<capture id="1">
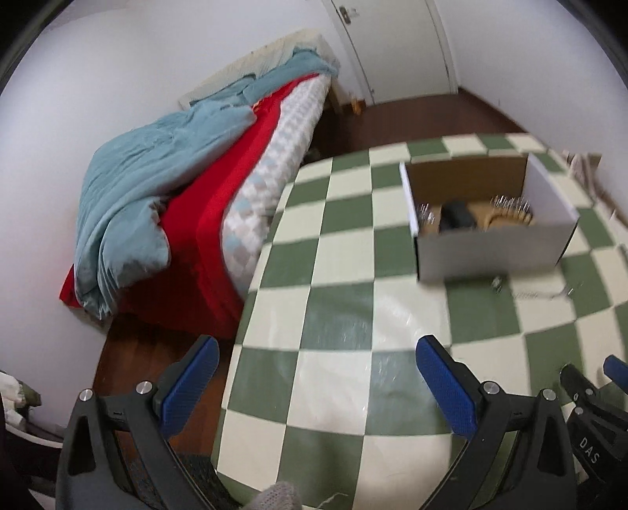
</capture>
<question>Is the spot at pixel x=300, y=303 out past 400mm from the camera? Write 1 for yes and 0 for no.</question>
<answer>0</answer>
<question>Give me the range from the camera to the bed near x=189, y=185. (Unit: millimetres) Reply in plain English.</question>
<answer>Seen from the camera, the bed near x=189, y=185 lies at a depth of 579mm.</answer>
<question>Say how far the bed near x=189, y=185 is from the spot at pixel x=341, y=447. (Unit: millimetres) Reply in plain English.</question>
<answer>Straight-line distance, the bed near x=189, y=185 to the spot at pixel x=341, y=447: 679mm.</answer>
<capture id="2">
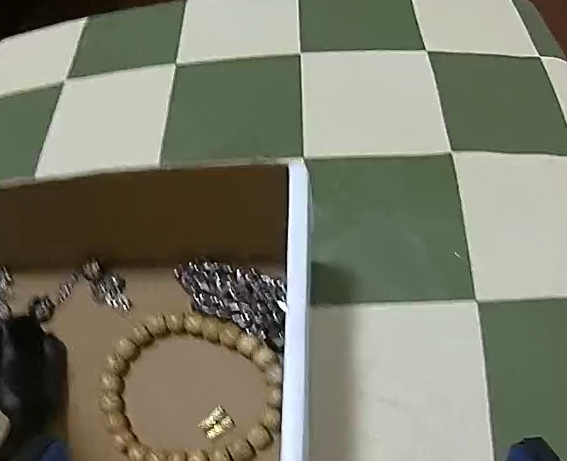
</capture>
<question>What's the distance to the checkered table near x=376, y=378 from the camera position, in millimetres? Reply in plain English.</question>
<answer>From where the picture was taken, the checkered table near x=376, y=378 is about 211mm away.</answer>
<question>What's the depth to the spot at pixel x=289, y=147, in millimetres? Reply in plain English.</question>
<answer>In camera coordinates, the spot at pixel x=289, y=147 has a depth of 273mm.</answer>
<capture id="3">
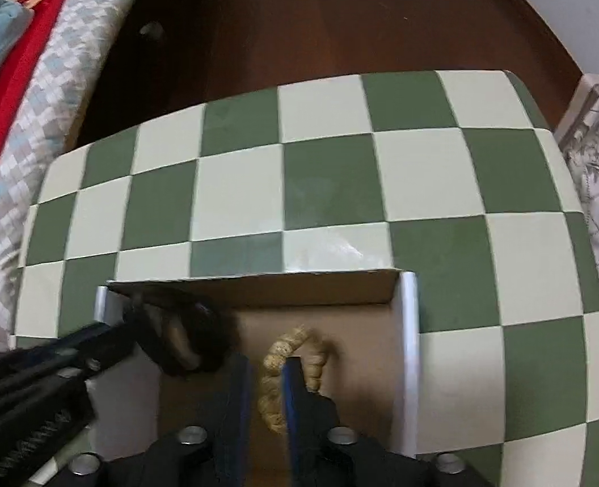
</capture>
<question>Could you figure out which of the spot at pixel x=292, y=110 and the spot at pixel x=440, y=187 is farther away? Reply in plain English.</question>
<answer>Between the spot at pixel x=292, y=110 and the spot at pixel x=440, y=187, the more distant from the lens is the spot at pixel x=292, y=110.</answer>
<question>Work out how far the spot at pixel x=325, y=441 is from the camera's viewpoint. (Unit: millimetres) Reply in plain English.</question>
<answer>The distance between the lens and the spot at pixel x=325, y=441 is 75mm.</answer>
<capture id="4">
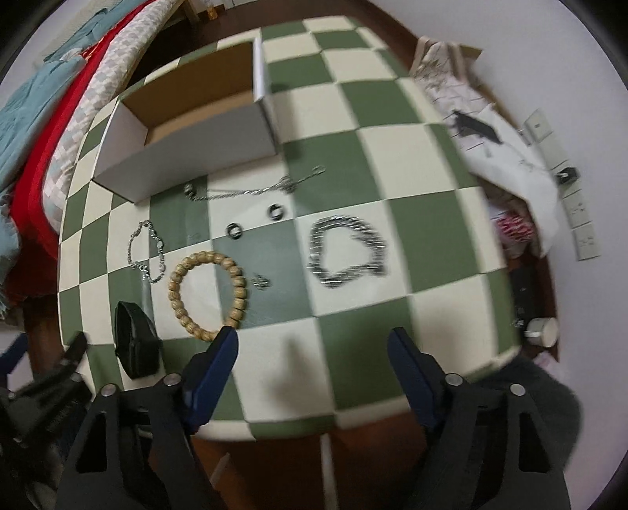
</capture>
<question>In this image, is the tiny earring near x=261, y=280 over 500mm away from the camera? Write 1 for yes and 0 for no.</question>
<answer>0</answer>
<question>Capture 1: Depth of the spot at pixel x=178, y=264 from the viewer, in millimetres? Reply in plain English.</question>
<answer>The distance from the camera to the spot at pixel x=178, y=264 is 445mm.</answer>
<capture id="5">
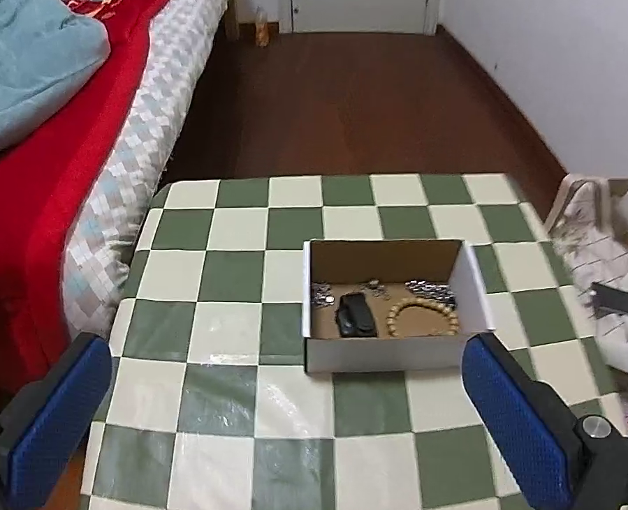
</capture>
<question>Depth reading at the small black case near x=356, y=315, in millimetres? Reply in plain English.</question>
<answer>From where the picture was taken, the small black case near x=356, y=315 is about 421mm away.</answer>
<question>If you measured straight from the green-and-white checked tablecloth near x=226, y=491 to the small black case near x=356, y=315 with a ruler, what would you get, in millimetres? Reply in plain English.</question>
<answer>Measured in 3D, the distance from the green-and-white checked tablecloth near x=226, y=491 to the small black case near x=356, y=315 is 213mm.</answer>
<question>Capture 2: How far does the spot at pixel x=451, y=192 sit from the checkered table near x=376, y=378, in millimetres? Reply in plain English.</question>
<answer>Taking depth into account, the checkered table near x=376, y=378 and the spot at pixel x=451, y=192 are 101mm apart.</answer>
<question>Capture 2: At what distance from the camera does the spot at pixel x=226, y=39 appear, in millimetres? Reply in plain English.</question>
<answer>Looking through the camera, the spot at pixel x=226, y=39 is about 320mm away.</answer>
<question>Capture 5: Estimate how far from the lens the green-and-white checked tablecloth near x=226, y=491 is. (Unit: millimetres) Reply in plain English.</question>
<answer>The green-and-white checked tablecloth near x=226, y=491 appears at a camera distance of 347mm.</answer>
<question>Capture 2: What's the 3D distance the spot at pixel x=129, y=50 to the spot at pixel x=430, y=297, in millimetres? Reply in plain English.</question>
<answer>The distance from the spot at pixel x=129, y=50 to the spot at pixel x=430, y=297 is 246mm.</answer>
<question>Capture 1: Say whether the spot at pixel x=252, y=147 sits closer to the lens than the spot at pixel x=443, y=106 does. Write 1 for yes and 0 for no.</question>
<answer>1</answer>
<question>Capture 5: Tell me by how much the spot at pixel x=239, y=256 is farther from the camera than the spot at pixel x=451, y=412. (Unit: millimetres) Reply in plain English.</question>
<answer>Along the viewing axis, the spot at pixel x=239, y=256 lies beyond the spot at pixel x=451, y=412 by 136mm.</answer>
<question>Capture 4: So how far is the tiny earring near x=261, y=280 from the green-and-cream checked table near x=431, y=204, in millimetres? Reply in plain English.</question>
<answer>Going straight from the tiny earring near x=261, y=280 to the green-and-cream checked table near x=431, y=204 covers 161mm.</answer>
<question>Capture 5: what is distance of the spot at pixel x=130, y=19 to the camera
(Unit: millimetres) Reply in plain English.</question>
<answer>The distance from the camera to the spot at pixel x=130, y=19 is 1077mm.</answer>
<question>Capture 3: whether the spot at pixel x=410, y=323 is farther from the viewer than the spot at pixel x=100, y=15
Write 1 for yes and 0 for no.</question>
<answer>0</answer>
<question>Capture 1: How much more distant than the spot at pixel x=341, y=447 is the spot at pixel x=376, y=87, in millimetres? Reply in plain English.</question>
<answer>The spot at pixel x=376, y=87 sits deeper in the scene than the spot at pixel x=341, y=447, by 1566mm.</answer>
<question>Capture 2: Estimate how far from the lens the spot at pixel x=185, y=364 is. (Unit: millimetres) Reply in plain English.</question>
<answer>Relative to the camera, the spot at pixel x=185, y=364 sits at a depth of 219mm.</answer>
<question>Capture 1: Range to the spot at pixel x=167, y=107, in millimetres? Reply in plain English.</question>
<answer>The spot at pixel x=167, y=107 has a depth from the camera of 1905mm.</answer>
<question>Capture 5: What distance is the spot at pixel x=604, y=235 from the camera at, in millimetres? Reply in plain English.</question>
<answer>The camera's distance to the spot at pixel x=604, y=235 comes out to 914mm.</answer>
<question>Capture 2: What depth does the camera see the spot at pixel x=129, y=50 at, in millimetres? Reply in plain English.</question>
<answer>From where the picture was taken, the spot at pixel x=129, y=50 is about 326mm away.</answer>
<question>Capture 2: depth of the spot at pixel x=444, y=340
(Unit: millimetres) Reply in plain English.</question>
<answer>The camera's distance to the spot at pixel x=444, y=340 comes out to 216mm.</answer>
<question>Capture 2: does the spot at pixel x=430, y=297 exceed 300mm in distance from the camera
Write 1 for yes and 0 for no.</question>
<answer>0</answer>
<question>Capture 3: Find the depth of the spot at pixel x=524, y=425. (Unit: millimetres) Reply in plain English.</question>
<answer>From the lens, the spot at pixel x=524, y=425 is about 180mm away.</answer>
